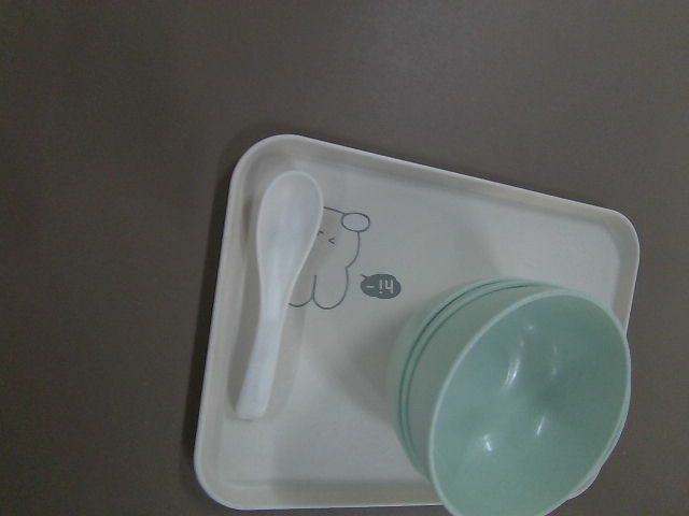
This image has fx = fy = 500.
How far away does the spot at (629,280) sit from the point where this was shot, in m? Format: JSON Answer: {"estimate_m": 0.390}
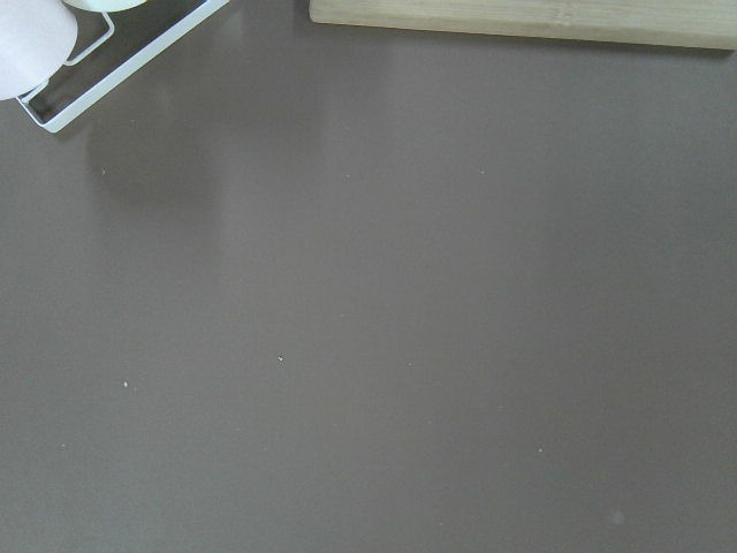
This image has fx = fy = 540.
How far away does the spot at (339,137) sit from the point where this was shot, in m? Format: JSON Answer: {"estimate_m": 0.396}
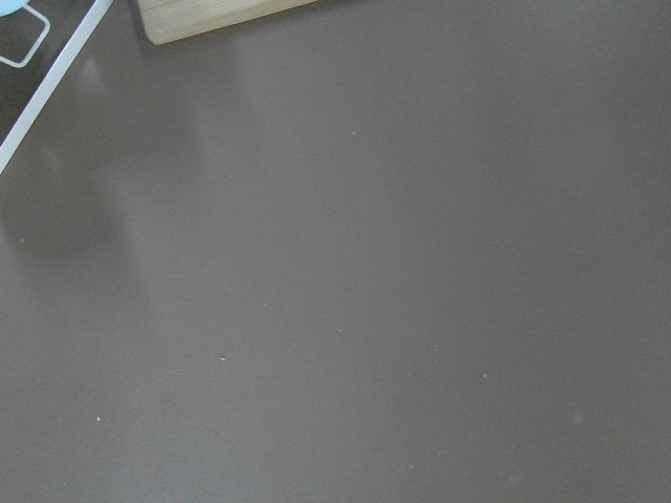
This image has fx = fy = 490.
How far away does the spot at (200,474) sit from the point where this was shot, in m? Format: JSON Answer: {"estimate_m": 0.373}
